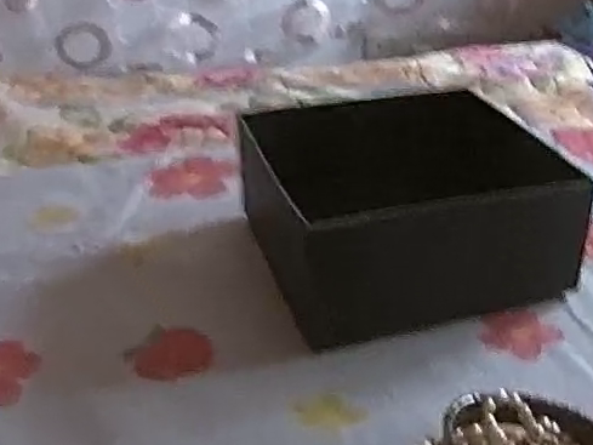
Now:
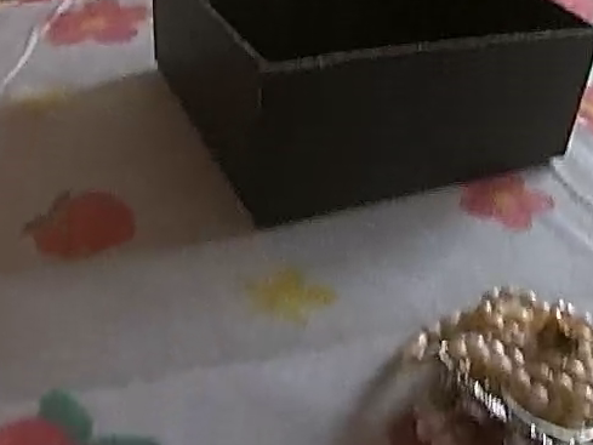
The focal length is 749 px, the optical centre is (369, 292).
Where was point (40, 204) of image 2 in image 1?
[139, 335]
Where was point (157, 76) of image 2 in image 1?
[243, 224]
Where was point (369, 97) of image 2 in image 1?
[394, 255]
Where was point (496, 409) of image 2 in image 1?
out of view
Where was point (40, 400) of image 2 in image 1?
out of view
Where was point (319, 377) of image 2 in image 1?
out of view
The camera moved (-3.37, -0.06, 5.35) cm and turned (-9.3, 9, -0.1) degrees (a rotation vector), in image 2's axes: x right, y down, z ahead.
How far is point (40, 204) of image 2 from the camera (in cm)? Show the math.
In image 1: (139, 335)
Lens distortion: too large to triangulate
Depth ≈ 23.1 cm
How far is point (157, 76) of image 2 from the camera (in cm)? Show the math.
In image 1: (243, 224)
Lens distortion: too large to triangulate
Depth ≈ 30.1 cm
